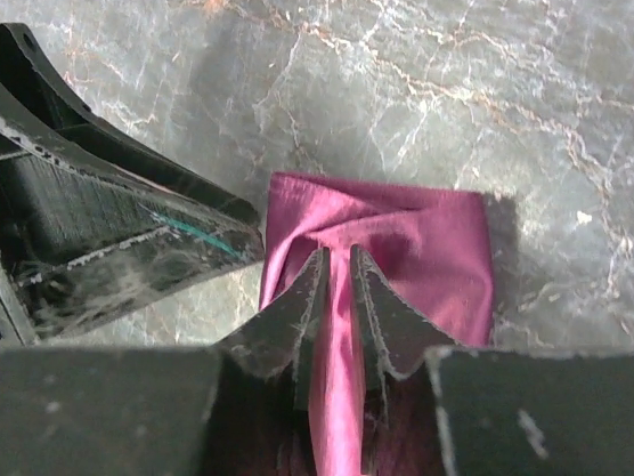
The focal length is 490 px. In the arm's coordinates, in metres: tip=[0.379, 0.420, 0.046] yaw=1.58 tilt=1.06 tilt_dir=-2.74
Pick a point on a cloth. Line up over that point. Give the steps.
Cloth: at (420, 230)
Where the gripper would land: (396, 253)
Error right in the picture: about 0.016 m
Error up in the picture: about 0.009 m
Picture right, in the arm's axes = (cos(yaw), sin(yaw)) = (cos(1.58), sin(1.58)) = (-0.009, 1.000)
Picture up, in the arm's axes = (-sin(yaw), cos(yaw)) = (-1.000, -0.009)
Move = error right * picture right + error up * picture up = 0.016 * (-0.009, 1.000) + 0.009 * (-1.000, -0.009) = (-0.009, 0.016) m
New position = tip + move = (0.379, 0.420) + (-0.009, 0.016) = (0.370, 0.436) m
Length of the move = sqrt((-0.009)^2 + 0.016^2) = 0.018 m
Lined up before moving (within 0.02 m)? 0.018 < 0.02, so yes
